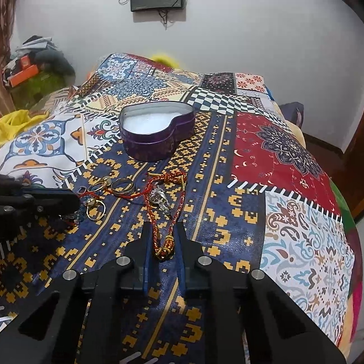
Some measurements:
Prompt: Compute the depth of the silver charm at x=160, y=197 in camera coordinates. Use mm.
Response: About 144 mm

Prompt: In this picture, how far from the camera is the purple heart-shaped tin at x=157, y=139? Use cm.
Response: About 16.9 cm

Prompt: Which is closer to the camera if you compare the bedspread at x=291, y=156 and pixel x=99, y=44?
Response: The bedspread at x=291, y=156

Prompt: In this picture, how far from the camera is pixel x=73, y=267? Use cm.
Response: About 9.2 cm

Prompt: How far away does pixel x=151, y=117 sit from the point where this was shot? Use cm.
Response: About 21.6 cm

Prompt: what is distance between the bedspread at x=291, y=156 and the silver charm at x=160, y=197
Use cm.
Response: About 17.3 cm

